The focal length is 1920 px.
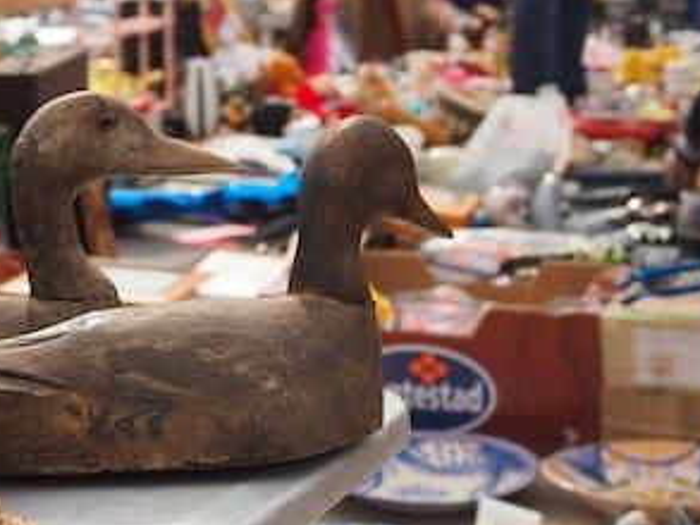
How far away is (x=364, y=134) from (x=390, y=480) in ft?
6.53

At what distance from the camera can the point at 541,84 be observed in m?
5.95

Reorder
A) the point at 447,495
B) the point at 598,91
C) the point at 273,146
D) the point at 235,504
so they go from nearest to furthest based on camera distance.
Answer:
the point at 235,504 < the point at 447,495 < the point at 273,146 < the point at 598,91

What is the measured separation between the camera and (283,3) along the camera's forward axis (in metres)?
6.88

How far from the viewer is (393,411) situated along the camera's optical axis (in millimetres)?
1464

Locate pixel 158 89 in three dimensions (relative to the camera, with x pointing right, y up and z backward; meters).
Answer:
(-0.60, 0.54, -5.96)

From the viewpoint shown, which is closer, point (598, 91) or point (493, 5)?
point (598, 91)

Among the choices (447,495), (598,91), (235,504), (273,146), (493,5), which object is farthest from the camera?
(493,5)

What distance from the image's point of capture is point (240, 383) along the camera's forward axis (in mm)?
1293

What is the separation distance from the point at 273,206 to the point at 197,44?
1.38m

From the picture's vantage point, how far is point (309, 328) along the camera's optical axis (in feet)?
4.45

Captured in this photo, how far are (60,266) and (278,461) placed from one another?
242mm

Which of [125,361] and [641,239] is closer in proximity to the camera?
[125,361]

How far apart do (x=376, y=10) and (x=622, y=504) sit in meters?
4.60

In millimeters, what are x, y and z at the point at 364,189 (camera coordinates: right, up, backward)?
(11, 55, -1446)

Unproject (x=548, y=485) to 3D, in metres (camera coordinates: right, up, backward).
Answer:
(0.36, -0.41, -3.53)

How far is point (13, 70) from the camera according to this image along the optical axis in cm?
487

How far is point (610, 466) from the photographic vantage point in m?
3.42

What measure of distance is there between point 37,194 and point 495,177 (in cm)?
384

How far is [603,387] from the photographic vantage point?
361 cm

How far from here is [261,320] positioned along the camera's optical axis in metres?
1.35

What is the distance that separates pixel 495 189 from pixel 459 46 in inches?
95.0
